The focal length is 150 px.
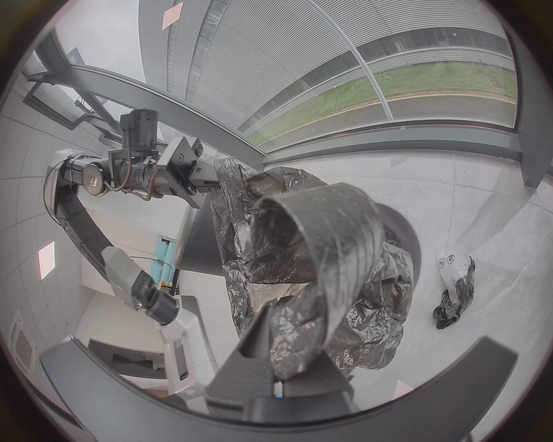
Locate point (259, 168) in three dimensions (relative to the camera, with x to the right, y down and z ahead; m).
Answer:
(-0.114, -0.383, 1.041)

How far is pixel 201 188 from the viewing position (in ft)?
0.64

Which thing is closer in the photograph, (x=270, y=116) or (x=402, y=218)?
(x=402, y=218)

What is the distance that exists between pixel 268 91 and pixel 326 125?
11.65 inches

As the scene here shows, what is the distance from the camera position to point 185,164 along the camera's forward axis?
172 mm

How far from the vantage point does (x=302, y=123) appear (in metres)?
0.63

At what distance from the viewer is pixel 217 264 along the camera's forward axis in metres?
0.47

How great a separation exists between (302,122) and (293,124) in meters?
0.06

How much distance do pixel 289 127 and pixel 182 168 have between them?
2.290 feet

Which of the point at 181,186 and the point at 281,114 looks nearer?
the point at 181,186

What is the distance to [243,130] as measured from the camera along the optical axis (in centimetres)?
86.1

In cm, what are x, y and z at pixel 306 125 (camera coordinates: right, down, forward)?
(14.8, -46.1, 63.3)

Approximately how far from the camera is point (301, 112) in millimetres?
568

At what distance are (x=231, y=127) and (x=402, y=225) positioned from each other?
1.00 metres

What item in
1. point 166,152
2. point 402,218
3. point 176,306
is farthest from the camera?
point 176,306

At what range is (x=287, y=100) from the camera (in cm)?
52.6

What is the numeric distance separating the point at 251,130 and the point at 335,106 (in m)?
0.54

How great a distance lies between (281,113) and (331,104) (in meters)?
0.25

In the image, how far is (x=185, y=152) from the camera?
0.17 metres

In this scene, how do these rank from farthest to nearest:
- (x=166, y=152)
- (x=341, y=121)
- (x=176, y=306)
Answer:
(x=341, y=121), (x=176, y=306), (x=166, y=152)

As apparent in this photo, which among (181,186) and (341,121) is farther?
(341,121)

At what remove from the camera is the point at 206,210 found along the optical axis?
1.419 ft

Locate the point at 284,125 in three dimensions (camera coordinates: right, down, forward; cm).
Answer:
(4.7, -50.0, 68.9)
